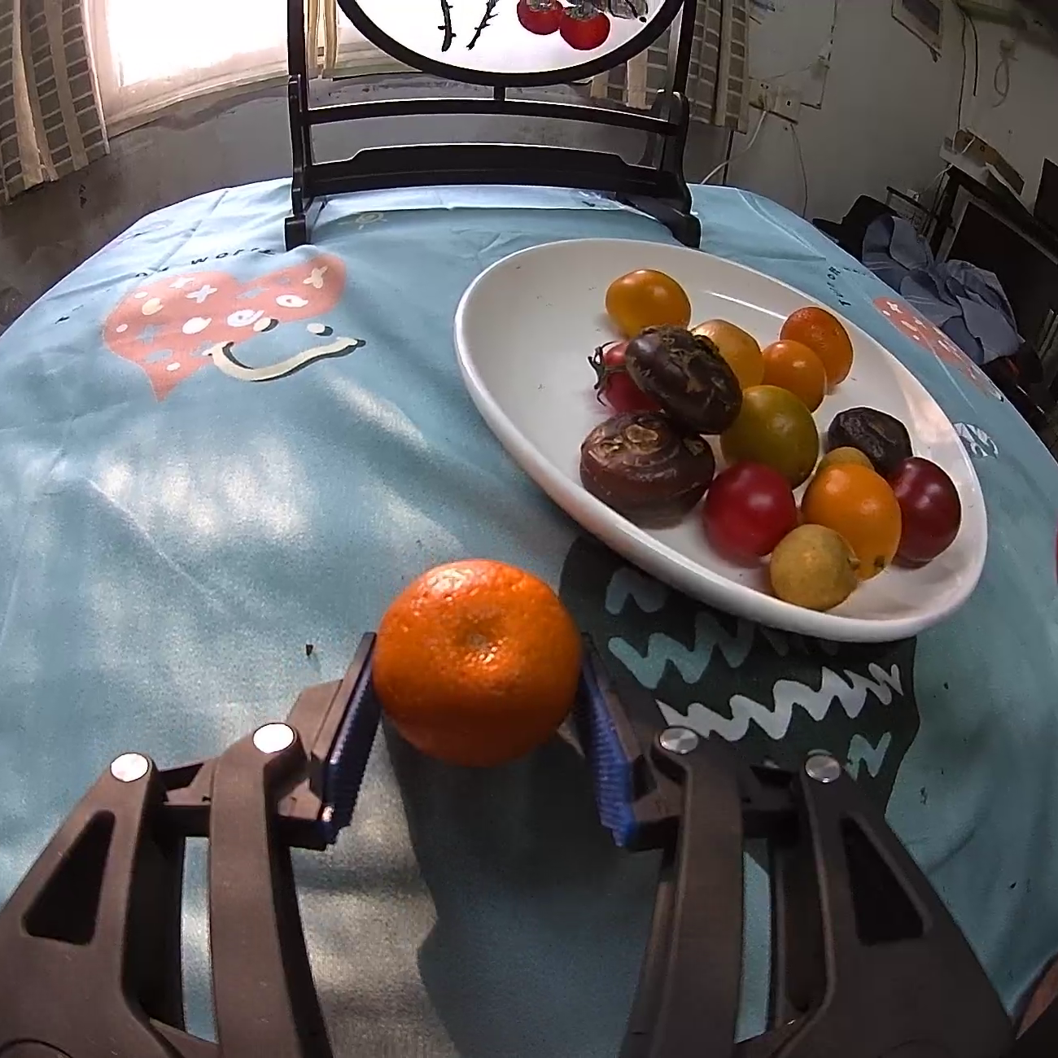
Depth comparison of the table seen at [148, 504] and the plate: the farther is the plate.
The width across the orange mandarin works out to 4 centimeters.
